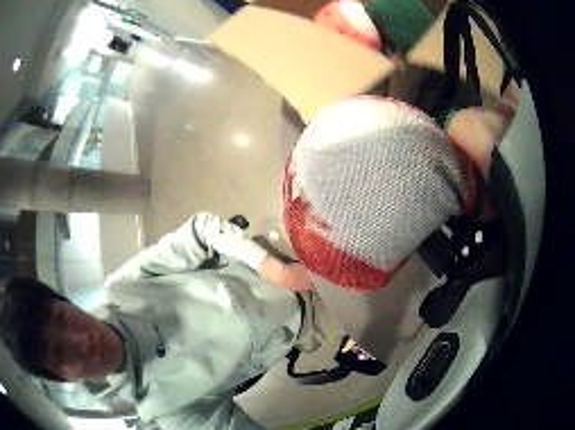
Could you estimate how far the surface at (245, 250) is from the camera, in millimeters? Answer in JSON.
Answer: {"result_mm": 491}
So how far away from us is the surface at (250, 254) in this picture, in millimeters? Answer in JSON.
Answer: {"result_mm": 491}
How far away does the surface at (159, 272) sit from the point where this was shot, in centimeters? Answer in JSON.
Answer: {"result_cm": 40.6}
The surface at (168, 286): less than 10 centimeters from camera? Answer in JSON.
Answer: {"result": false}
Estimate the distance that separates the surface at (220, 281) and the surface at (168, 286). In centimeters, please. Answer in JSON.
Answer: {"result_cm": 13.4}
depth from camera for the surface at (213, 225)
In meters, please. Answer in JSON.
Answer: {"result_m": 0.485}
